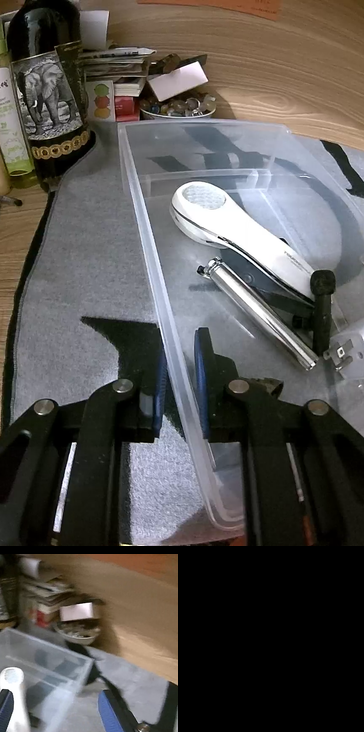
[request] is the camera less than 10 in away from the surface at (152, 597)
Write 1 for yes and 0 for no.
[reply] 0
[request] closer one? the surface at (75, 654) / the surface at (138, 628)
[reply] It's the surface at (75, 654).
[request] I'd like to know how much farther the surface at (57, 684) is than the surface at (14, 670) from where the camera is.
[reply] 1.7 in farther.
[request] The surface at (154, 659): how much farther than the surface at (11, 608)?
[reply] About 3.7 in further away.
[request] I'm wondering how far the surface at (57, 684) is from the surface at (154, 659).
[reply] 10.2 in or so.
